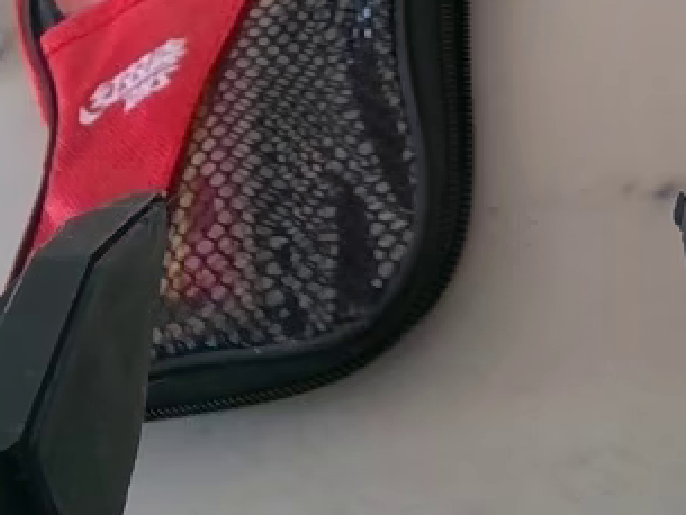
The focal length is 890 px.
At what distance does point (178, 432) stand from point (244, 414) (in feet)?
0.056

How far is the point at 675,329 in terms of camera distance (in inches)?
6.19

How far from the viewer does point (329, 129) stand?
7.76 inches

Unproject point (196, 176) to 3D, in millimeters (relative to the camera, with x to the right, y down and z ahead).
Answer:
(-34, -19, 203)

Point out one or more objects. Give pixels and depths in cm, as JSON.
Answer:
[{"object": "red case", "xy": [253, 12], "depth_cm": 21.6}]

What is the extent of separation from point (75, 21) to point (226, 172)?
0.284 ft

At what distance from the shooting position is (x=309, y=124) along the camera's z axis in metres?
0.199

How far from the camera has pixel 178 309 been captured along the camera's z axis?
0.194 m

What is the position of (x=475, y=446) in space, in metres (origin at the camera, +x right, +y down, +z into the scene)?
(0.024, 0.034, 0.167)

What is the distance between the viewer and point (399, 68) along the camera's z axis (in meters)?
0.193

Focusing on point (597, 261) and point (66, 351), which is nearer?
point (66, 351)

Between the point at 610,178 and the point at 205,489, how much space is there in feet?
0.345

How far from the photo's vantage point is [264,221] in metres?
0.194

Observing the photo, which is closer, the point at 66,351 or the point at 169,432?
the point at 66,351

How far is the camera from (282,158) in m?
0.198

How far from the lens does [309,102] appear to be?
0.201 m

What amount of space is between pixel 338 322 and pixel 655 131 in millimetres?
73
